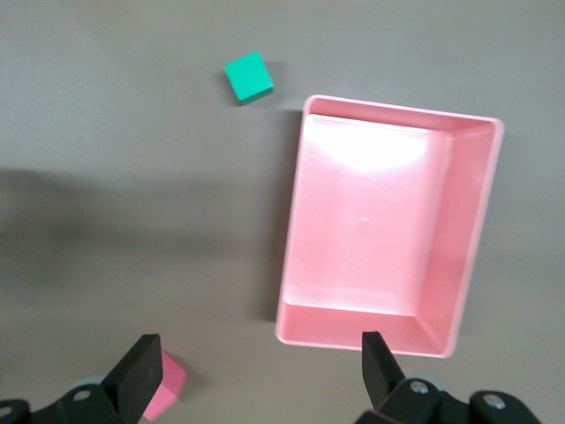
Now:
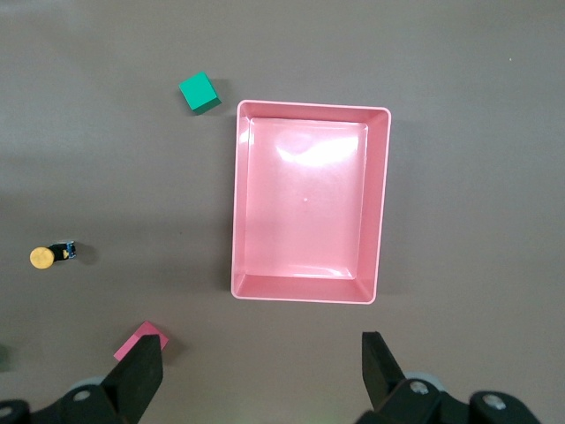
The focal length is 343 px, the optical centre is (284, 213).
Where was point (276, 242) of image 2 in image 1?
[326, 268]
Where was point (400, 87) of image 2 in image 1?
[496, 90]
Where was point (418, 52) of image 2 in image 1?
[524, 46]
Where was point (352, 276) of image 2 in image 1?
[412, 313]
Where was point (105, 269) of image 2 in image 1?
[114, 288]
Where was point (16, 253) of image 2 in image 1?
[2, 262]
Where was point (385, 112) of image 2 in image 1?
[491, 124]
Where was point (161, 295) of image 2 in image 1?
[182, 322]
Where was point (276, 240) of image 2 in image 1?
[326, 266]
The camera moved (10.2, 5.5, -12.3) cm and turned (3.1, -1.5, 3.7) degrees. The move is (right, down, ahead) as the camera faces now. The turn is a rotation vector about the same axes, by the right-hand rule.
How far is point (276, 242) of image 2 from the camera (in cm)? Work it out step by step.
Match in image 1: (326, 268)
Lens distortion: small
Without the rotation = (326, 268) rotated by (-3.1, 1.5, -3.7) degrees = (340, 284)
Shift in x = 340 - 276 = 64 px
Pixels from centre = 340 - 284 = 56 px
Depth = (focal length * move right - pixels from centre * move ahead) / shift = (343 * 10.2 - 56 * (-12.3)) / 64 = (3498.6 - (-688.8)) / 64 = 4187.4 / 64 = 65.4 cm
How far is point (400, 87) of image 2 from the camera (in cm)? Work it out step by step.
Match in image 1: (496, 90)
Lens distortion: small
Without the rotation = (496, 90) rotated by (-3.1, 1.5, -3.7) degrees = (497, 95)
Shift in x = 497 - 400 = 97 px
Pixels from centre = 497 - 284 = 213 px
Depth = (focal length * move right - pixels from centre * move ahead) / shift = (343 * 10.2 - 213 * (-12.3)) / 97 = (3498.6 - (-2619.9)) / 97 = 6118.5 / 97 = 63.1 cm
